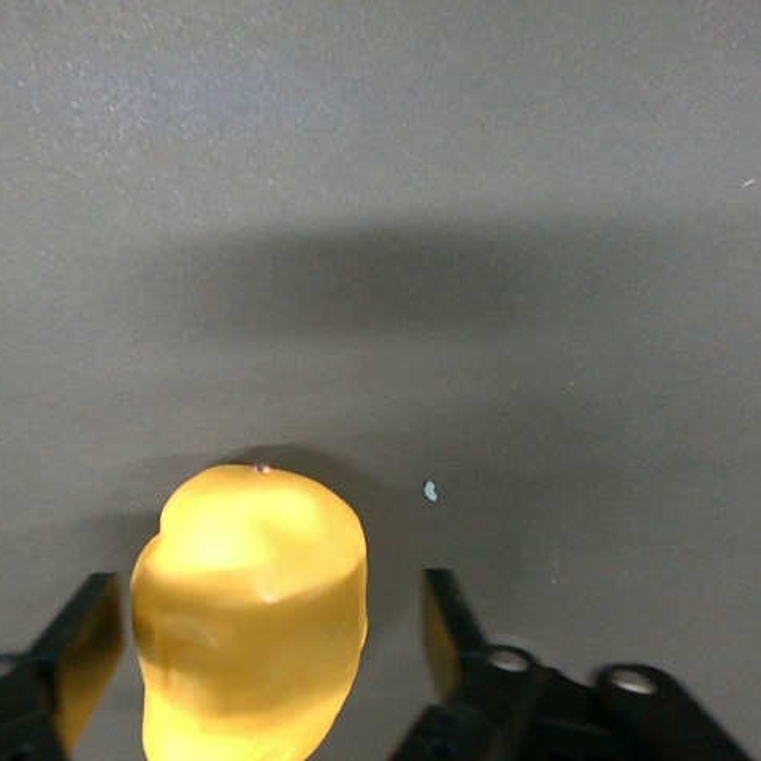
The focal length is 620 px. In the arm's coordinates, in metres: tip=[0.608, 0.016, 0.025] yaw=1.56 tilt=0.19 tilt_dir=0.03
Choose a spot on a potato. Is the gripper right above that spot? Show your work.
Potato: pixel (252, 609)
Going straight down, the gripper lands at: (273, 619)
Error right in the picture ≈ -0.002 m
Error up in the picture ≈ 0.023 m
Picture right, in the arm's axes = (cos(yaw), sin(yaw)) = (cos(1.56), sin(1.56)) = (0.011, 1.000)
Picture up, in the arm's axes = (-sin(yaw), cos(yaw)) = (-1.000, 0.011)
Move = error right · picture right + error up · picture up = -0.002 · (0.011, 1.000) + 0.023 · (-1.000, 0.011) = (-0.023, -0.002) m
New position = tip + move = (0.608, 0.016) + (-0.023, -0.002) = (0.585, 0.014) m
Length of the move = √((-0.023)² + (-0.002)²) = 0.023 m
Lined up (within 0.02 m)? 0.023 ≥ 0.02, so no
